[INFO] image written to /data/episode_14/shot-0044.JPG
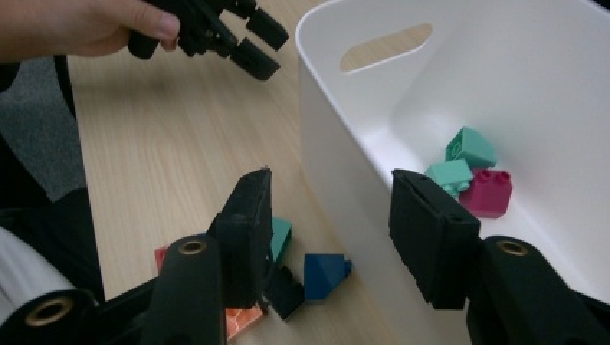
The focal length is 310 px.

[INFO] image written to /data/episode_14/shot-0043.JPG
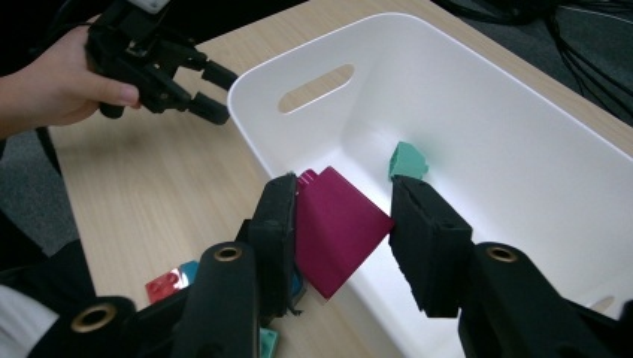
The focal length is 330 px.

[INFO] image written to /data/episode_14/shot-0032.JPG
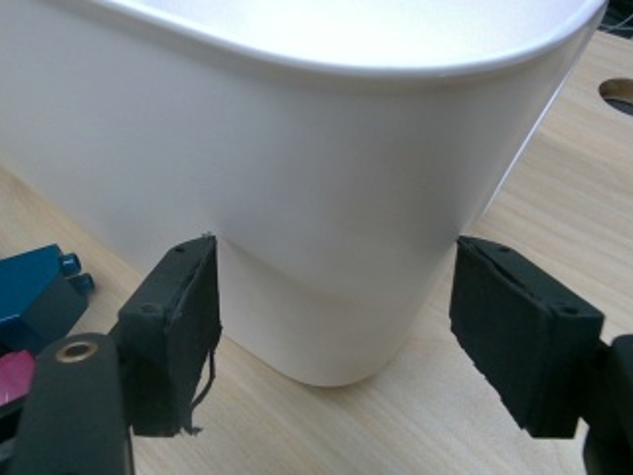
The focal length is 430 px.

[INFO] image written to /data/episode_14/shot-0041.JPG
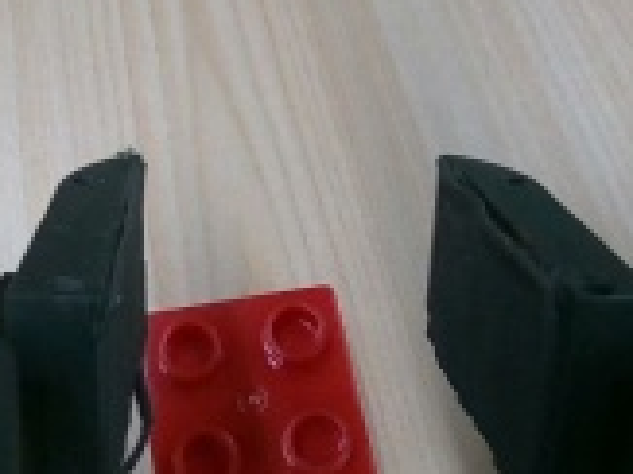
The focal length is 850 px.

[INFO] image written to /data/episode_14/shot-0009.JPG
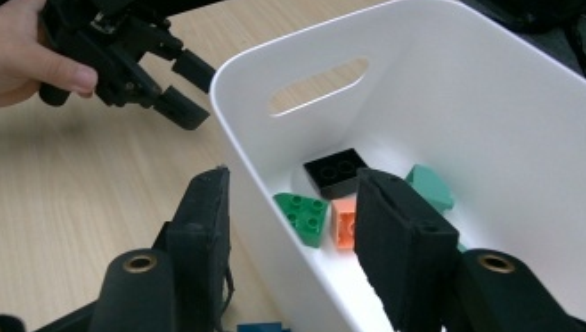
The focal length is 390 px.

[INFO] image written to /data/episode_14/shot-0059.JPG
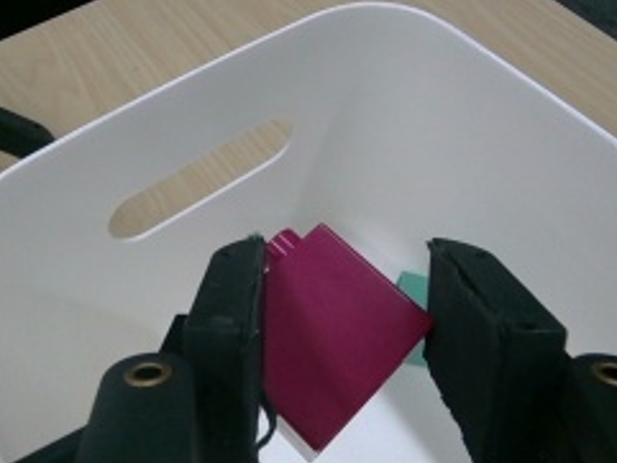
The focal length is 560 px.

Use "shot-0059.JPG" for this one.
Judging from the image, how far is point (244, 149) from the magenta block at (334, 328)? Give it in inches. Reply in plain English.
Best guess: 10.7 in.
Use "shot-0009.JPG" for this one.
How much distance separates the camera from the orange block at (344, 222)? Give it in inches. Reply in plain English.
Around 11.5 in.
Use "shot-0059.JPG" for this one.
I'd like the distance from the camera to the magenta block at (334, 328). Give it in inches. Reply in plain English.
Looks like 3.9 in.
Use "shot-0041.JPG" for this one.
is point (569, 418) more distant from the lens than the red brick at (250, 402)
no
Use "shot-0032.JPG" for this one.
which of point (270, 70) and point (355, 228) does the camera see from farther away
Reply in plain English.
Probably point (355, 228).
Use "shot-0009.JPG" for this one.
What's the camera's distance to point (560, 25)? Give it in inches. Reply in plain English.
Looks like 64.5 in.
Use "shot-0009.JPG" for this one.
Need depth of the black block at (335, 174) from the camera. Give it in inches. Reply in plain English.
12.6 in.
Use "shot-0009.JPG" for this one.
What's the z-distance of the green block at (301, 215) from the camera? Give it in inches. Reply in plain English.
The camera is 11.8 in from the green block at (301, 215).
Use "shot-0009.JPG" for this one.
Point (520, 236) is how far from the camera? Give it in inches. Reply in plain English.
It's roughly 11.2 in from the lens.
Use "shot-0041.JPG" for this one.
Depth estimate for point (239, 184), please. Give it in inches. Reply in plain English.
Looks like 6.3 in.
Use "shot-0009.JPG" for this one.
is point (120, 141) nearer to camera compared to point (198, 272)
no
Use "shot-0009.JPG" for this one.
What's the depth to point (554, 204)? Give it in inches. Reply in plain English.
Maybe 10.1 in.
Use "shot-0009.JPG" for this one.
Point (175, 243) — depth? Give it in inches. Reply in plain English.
Close to 2.8 in.
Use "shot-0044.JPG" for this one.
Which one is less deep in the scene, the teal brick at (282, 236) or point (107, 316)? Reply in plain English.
Point (107, 316).
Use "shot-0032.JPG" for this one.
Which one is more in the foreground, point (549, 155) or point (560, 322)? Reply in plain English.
point (560, 322)
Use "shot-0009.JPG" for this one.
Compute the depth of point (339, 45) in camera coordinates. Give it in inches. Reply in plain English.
10.0 in.
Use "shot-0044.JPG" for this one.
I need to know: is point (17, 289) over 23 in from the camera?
no
